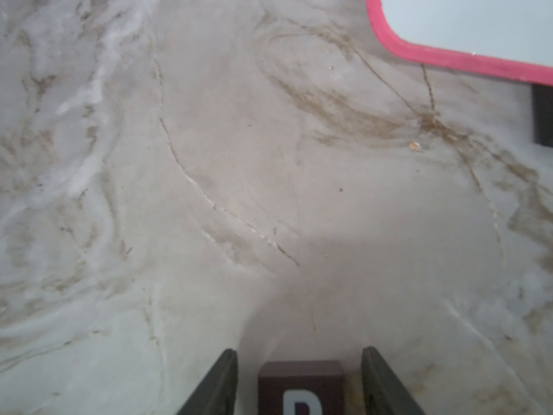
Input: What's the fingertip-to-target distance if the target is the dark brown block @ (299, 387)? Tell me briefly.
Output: Right now, the dark brown block @ (299, 387) is 1.3 centimeters from the gripper tips.
